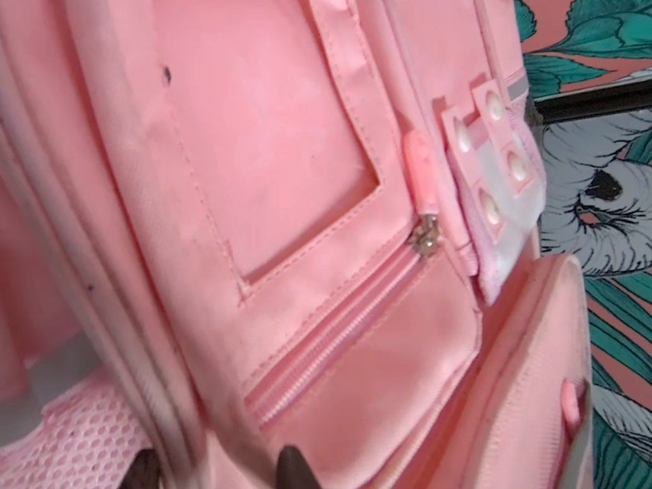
Operator: quick q: pixel (645, 267) farther from cam than pixel (608, 42)? Answer yes or no.
Robot: yes
Operator: Which of pixel (593, 67) and pixel (313, 419) is at the greater distance from the camera?
Robot: pixel (593, 67)
Operator: Based on this photo, what's the distance between pixel (240, 141) and pixel (641, 372)? (in metres)
Robot: 0.740 m
Operator: how far between pixel (593, 67) and pixel (436, 182)
(in metres)
Robot: 0.564 m
Operator: Estimate the distance that separates pixel (608, 42) and pixel (645, 267). (in metres)
Robot: 0.289 m
